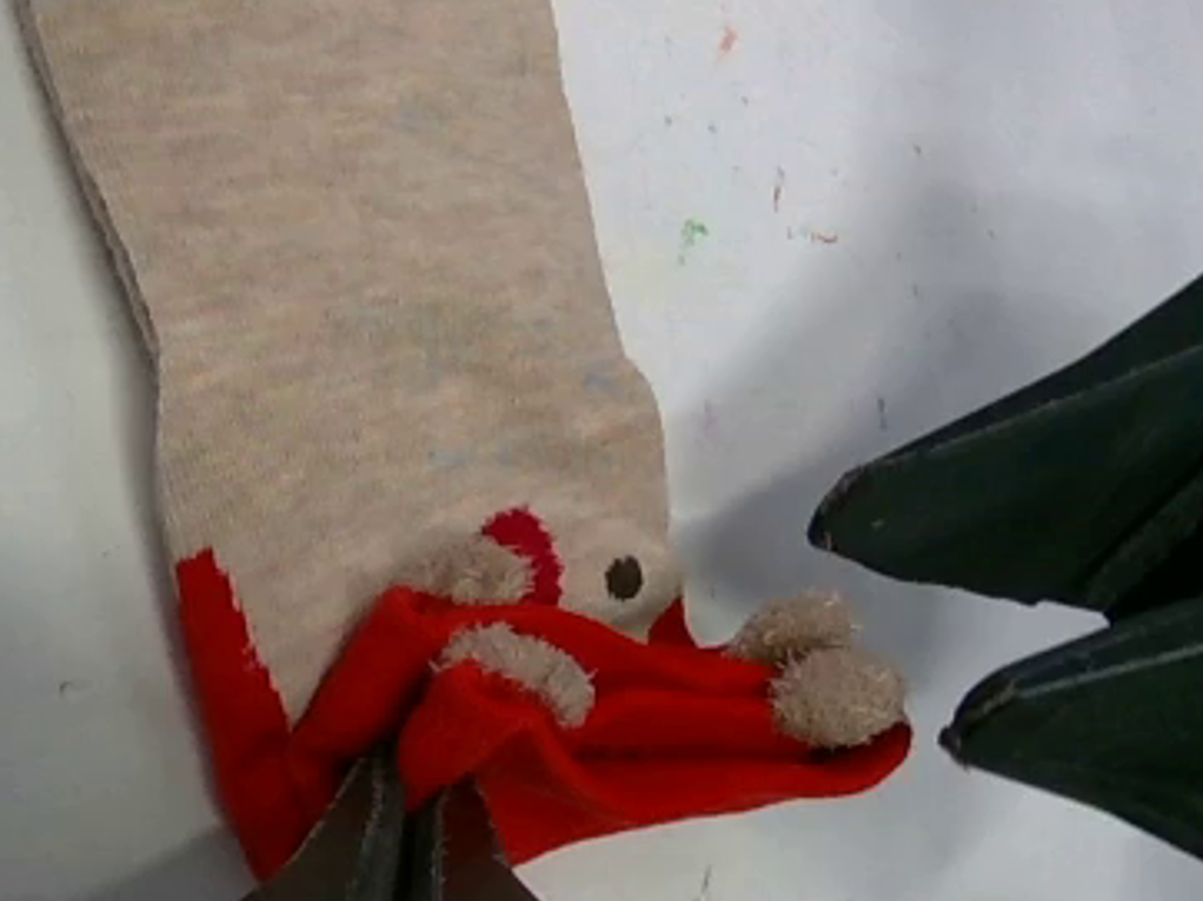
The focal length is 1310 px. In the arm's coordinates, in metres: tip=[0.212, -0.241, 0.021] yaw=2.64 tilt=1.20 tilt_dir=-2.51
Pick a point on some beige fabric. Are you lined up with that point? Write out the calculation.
Beige fabric: pixel (290, 24)
Spot straight below the gripper: (422, 788)
Error right in the picture ~ -0.016 m
Error up in the picture ~ 0.091 m
Picture right, in the arm's axes = (cos(yaw), sin(yaw)) = (cos(2.64), sin(2.64)) = (-0.877, 0.481)
Picture up, in the arm's axes = (-sin(yaw), cos(yaw)) = (-0.481, -0.877)
Move = error right * picture right + error up * picture up = -0.016 * (-0.877, 0.481) + 0.091 * (-0.481, -0.877) = (-0.030, -0.088) m
New position = tip + move = (0.212, -0.241) + (-0.030, -0.088) = (0.182, -0.329) m
Distance to move = sqrt((-0.030)**2 + (-0.088)**2) = 0.093 m
Lined up (within 0.02 m)? 0.093 >= 0.02, so no
